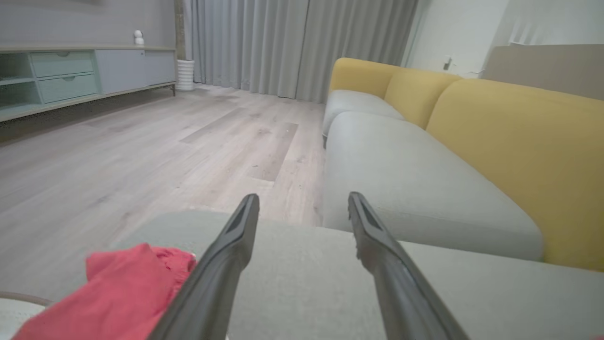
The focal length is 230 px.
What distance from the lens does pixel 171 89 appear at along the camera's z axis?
295.6 cm

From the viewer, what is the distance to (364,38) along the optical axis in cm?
320.8

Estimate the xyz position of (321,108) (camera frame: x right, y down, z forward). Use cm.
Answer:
(28.2, -102.5, 328.9)

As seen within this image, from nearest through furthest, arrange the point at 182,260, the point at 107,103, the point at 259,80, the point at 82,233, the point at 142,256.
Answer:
the point at 142,256 → the point at 182,260 → the point at 82,233 → the point at 107,103 → the point at 259,80

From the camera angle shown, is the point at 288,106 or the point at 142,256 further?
the point at 288,106

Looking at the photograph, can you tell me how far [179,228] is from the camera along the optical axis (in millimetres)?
376

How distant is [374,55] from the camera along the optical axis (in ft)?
10.799

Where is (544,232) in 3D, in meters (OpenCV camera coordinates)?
(0.703, 0.151, 0.633)

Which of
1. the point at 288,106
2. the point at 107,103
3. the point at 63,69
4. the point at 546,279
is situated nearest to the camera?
the point at 546,279

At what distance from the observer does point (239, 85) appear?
11.874 feet

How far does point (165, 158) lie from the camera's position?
1.349 m

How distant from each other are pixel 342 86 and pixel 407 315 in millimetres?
2913

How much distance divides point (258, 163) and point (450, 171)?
103.2cm

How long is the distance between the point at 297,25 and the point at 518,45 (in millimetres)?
2714

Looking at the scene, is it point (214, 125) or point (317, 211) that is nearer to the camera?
point (317, 211)

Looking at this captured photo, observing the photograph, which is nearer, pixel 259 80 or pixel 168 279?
pixel 168 279

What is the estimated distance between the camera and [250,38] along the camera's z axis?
329.8 centimetres

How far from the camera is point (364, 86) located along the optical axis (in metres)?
2.632

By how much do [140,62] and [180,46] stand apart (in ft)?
3.529

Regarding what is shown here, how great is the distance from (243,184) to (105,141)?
39.18 inches

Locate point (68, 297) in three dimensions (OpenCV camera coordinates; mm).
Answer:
(-170, 86, 158)

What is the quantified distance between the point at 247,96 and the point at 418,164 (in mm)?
2938

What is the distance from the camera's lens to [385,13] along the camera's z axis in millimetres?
3055
